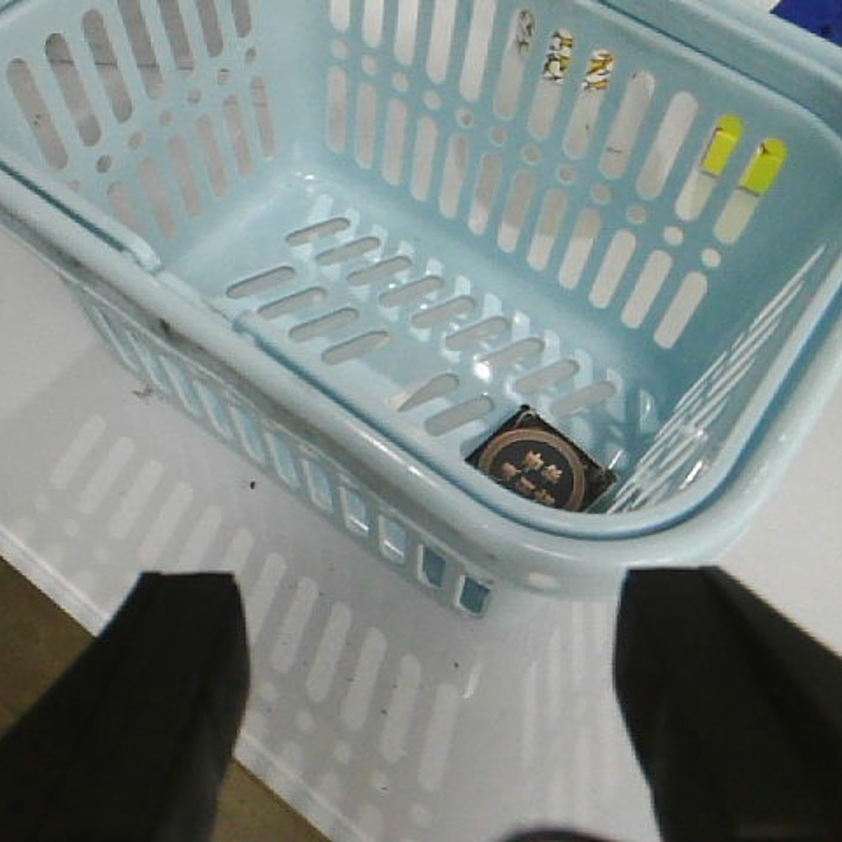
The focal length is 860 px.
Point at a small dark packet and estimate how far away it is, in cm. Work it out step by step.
Location: (541, 467)
Opposite edges: (495, 432), (590, 505)
Size in pixels = √((590 − 495)² + (505 − 432)²) = 120 px
Real size ≈ 5.3 cm
Depth = focal length × real size / size in pixels = 860 × 5.3 / 120 = 38.0 cm
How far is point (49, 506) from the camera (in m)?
0.403
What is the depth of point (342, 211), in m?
0.493
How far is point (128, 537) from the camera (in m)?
0.397
